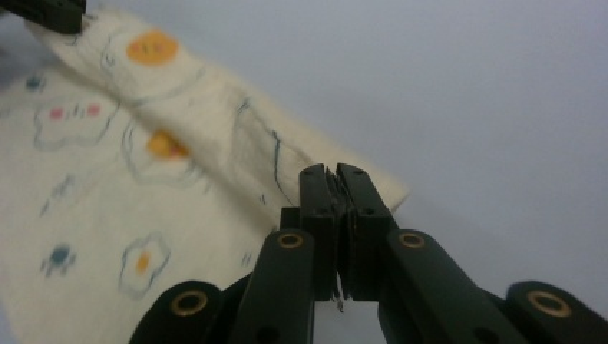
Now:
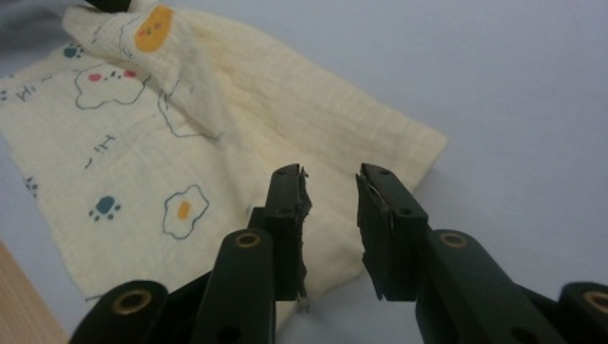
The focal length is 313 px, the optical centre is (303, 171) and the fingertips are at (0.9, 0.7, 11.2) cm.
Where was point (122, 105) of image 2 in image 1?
[84, 144]
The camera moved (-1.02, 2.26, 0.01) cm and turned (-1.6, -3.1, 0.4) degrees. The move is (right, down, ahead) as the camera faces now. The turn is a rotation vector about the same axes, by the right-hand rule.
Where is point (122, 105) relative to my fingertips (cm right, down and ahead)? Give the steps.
In image 1: (84, 144)
Lens distortion: small
Corrected for the turn = (84, 144) rotated by (1.6, 3.1, -0.4) degrees = (108, 138)
Parallax in y = 138 - 105 = 33 px
Pixels from centre = 138 - 171 = -33 px
Depth = (focal length · move down - pixels from centre · move ahead) / parallax = (313 · 2.26 - (-33) · 0.01) / 33 = (707.38 - (-0.33)) / 33 = 707.71 / 33 = 21.4 cm
Right of the camera ≈ -12.5 cm
Down from the camera ≈ -4.6 cm
Offset = (right, down, depth) - fingertips = (-12.5, -4.6, 21.4) - (0.9, 0.7, 11.2) = (-13.4, -5.3, 10.2) cm
Between the fingers? no
